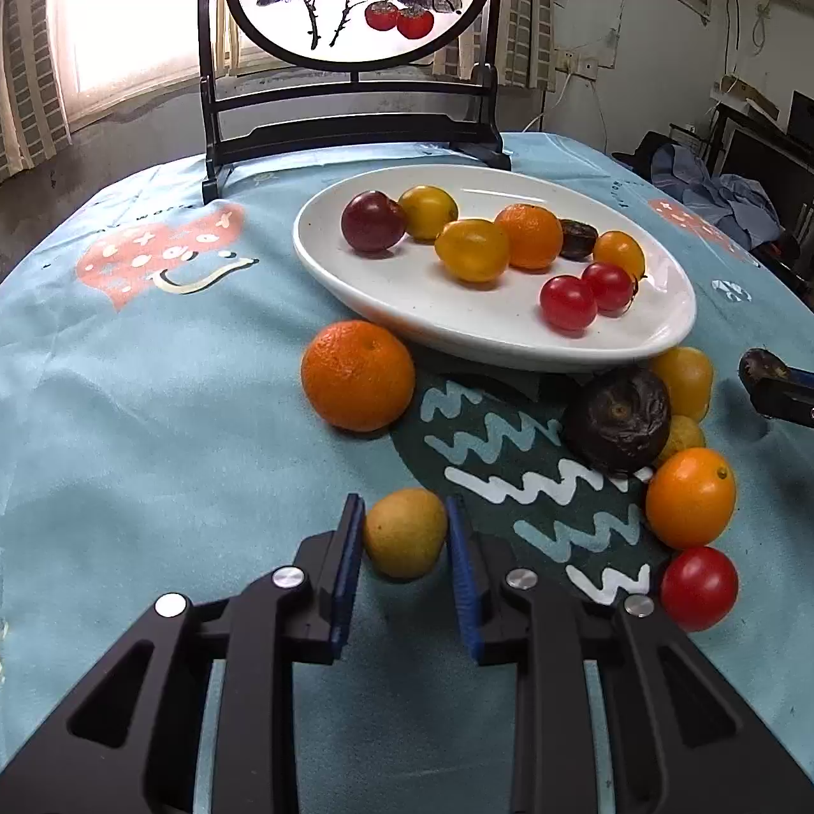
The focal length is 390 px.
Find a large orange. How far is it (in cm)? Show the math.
Position in the image: (355, 370)
Endpoints: (301, 376), (414, 376)
Size in pixels = 414 - 301 = 113 px
Actual size ~ 4.3 cm
Distance from the camera = focal length * actual size / size in pixels = 390 * 4.3 / 113 = 14.8 cm
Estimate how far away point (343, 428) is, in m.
0.147
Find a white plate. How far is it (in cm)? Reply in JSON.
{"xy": [404, 292], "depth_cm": 20.6}
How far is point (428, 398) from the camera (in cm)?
16.5
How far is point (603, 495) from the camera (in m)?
0.137
